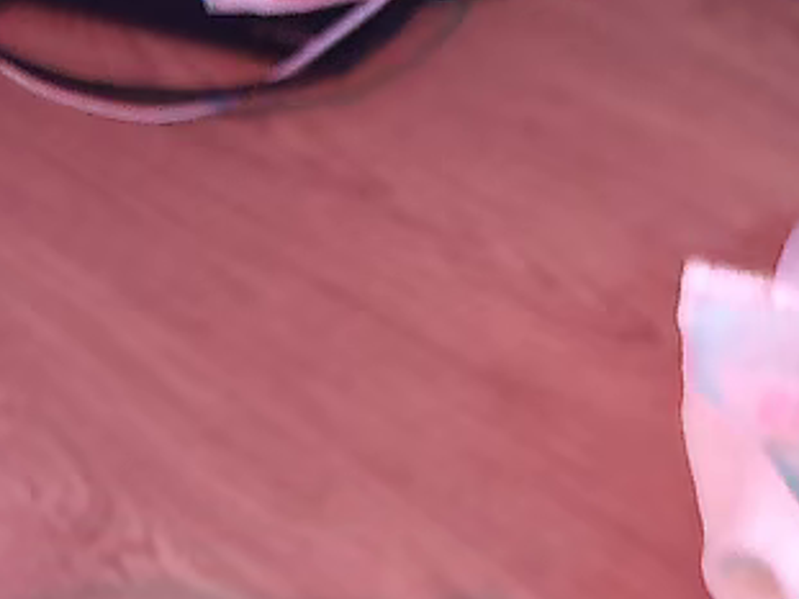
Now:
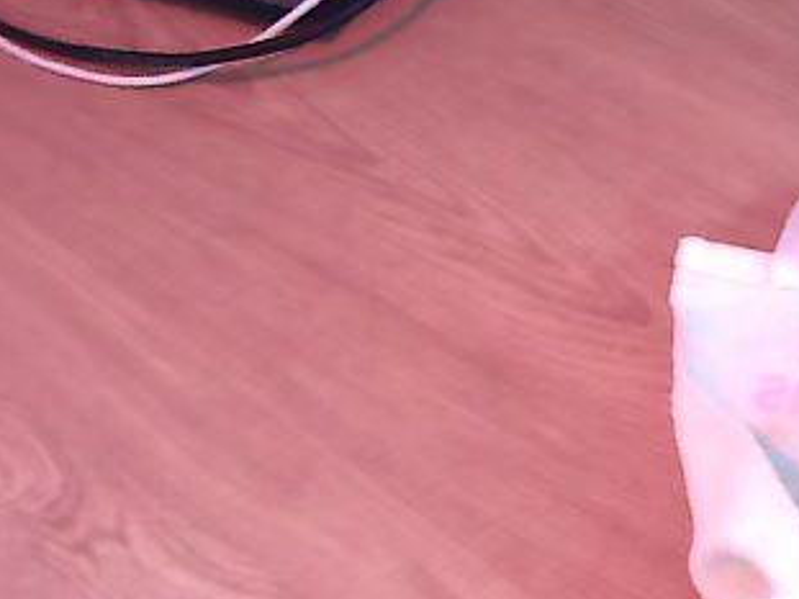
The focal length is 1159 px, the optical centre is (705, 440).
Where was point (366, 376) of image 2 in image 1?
[384, 395]
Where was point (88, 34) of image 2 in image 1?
[106, 72]
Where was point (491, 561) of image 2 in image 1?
[509, 568]
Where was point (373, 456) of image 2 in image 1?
[393, 470]
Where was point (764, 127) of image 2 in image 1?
[761, 160]
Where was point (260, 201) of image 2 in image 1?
[279, 231]
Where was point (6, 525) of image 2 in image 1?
[35, 540]
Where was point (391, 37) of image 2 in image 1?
[403, 76]
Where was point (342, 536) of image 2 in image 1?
[365, 546]
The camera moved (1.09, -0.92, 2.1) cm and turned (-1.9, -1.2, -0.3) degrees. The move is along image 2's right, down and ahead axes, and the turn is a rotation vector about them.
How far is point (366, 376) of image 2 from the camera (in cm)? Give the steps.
In image 1: (384, 395)
Lens distortion: small
Corrected for the turn = (384, 395) rotated by (1.9, 1.2, 0.3) degrees = (410, 355)
Disparity in x = 410 − 366 = 44 px
Pixels from centre = 410 − 705 = -295 px
Depth = (focal length × move right − pixels from centre × move ahead) / disparity = (1159 × 1.09 − (-295) × 2.1) / 44 = (1263.31 − (-619.5)) / 44 = 1882.81 / 44 = 42.8 cm
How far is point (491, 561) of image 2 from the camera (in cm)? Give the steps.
In image 1: (509, 568)
Lens distortion: small
Corrected for the turn = (509, 568) rotated by (1.9, 1.2, 0.3) degrees = (534, 528)
Disparity in x = 534 − 491 = 43 px
Pixels from centre = 534 − 705 = -171 px
Depth = (focal length × move right − pixels from centre × move ahead) / disparity = (1159 × 1.09 − (-171) × 2.1) / 43 = (1263.31 − (-359.1)) / 43 = 1622.41 / 43 = 37.7 cm
